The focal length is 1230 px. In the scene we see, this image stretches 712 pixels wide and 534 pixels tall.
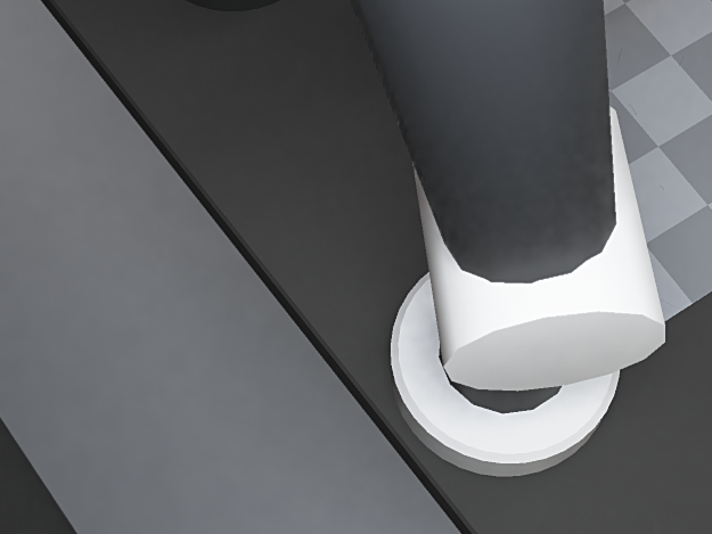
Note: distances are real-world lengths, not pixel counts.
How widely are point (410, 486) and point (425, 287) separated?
2.668 ft

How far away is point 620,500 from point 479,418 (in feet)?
0.29

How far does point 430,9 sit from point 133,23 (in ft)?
1.65

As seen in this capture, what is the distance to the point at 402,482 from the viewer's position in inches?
56.58

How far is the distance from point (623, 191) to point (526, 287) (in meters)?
0.07

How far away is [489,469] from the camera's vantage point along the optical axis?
639 mm

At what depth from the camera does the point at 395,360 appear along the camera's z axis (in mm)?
645

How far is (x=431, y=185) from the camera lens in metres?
0.42

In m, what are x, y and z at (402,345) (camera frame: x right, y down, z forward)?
(0.025, 0.041, 0.647)

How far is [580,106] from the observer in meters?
0.37

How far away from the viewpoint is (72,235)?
1.57 meters

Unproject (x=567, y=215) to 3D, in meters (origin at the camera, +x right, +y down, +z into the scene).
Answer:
(0.073, -0.018, 0.426)

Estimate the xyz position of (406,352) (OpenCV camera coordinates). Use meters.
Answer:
(0.026, 0.045, 0.645)

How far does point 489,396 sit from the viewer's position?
61.3 cm

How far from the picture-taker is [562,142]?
0.38 metres

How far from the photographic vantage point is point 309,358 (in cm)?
150.1
